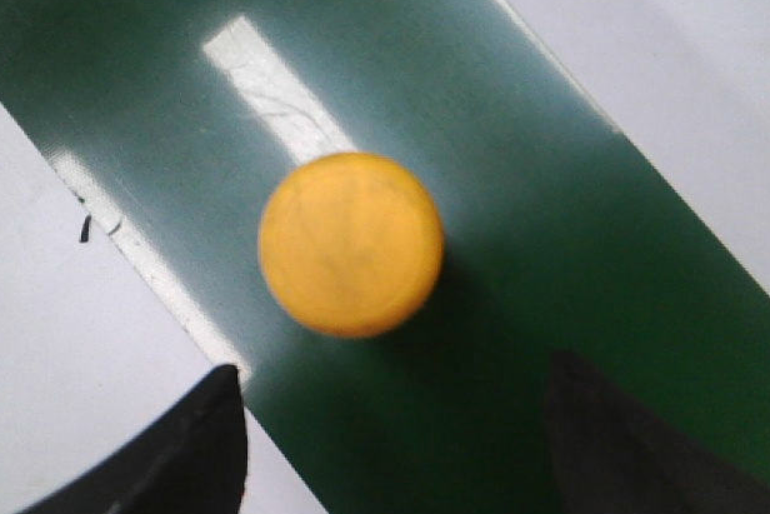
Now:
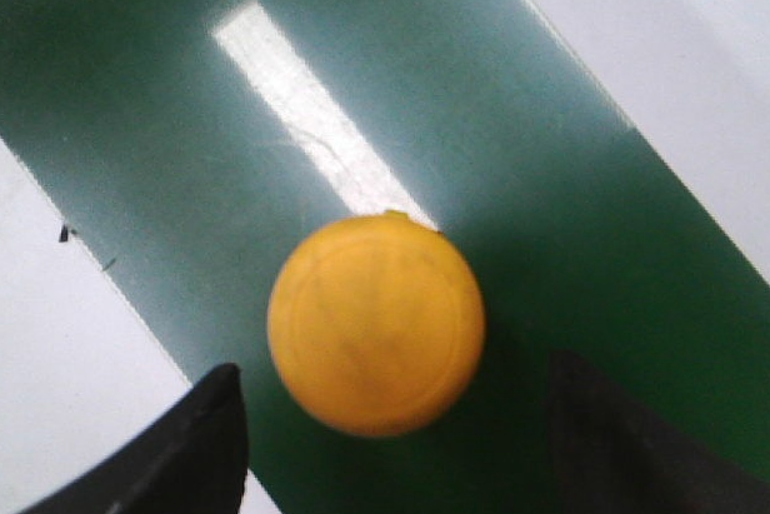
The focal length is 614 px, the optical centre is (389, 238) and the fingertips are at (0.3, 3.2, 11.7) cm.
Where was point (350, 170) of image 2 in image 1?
[331, 138]
